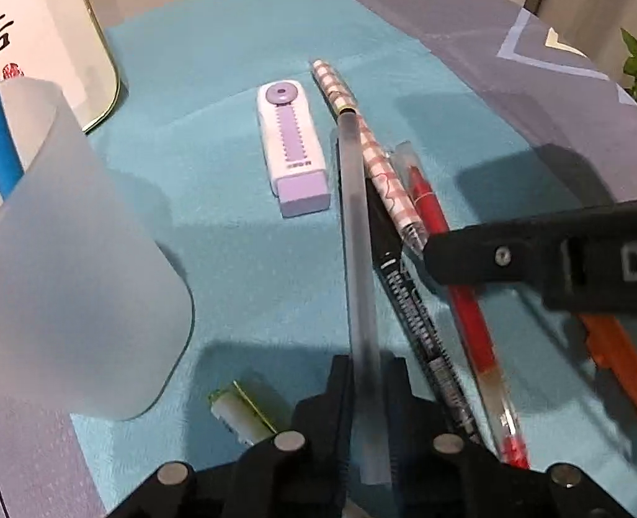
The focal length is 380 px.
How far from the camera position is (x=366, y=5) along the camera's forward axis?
0.805 ft

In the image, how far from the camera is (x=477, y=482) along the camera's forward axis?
0.060 m

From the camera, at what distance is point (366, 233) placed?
137 mm

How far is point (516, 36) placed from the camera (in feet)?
0.749

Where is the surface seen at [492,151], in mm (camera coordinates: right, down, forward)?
(85, -55, 171)

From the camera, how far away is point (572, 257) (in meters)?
0.056

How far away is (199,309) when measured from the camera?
13.8cm

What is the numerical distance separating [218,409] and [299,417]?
1.42 inches

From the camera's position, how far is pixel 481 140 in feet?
0.571

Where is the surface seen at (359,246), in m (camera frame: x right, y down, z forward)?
(0.014, -0.004, 0.134)

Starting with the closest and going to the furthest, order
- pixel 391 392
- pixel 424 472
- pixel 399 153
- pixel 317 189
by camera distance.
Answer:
pixel 424 472 → pixel 391 392 → pixel 317 189 → pixel 399 153

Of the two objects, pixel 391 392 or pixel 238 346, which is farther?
pixel 238 346

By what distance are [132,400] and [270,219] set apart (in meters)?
0.088

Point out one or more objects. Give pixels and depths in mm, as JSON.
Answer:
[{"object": "table mat", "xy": [249, 253], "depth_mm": 148}]

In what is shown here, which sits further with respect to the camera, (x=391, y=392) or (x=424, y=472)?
(x=391, y=392)

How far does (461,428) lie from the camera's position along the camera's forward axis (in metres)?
0.110

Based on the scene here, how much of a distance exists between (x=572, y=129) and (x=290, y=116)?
6.46 inches

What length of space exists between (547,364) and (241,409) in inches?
4.38
